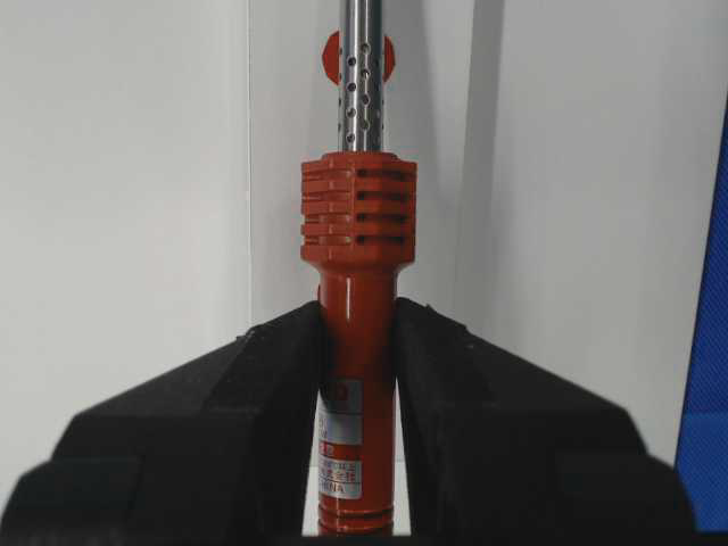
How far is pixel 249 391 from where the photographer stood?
92 millimetres

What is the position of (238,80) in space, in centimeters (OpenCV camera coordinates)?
(-3.2, -5.4, 19.6)

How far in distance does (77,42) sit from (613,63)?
14.6cm

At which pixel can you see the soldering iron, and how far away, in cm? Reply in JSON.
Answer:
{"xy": [355, 262], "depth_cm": 14.8}

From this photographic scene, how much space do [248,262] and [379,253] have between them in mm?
65

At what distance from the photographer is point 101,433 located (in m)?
0.078

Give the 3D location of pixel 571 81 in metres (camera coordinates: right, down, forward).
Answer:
(0.060, -0.057, 0.210)

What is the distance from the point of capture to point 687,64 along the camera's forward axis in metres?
0.213

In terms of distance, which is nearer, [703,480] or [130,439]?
[130,439]

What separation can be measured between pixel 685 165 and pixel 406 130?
0.297ft

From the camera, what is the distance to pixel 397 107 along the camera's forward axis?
18.7 cm

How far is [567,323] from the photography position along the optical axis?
231 mm

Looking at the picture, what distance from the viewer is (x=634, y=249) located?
0.745ft

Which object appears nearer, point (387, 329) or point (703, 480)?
point (387, 329)

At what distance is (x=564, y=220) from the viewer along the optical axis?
0.726 ft

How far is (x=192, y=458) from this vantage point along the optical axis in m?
0.075

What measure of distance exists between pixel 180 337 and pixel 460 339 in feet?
0.389

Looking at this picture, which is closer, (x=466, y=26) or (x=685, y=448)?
(x=466, y=26)
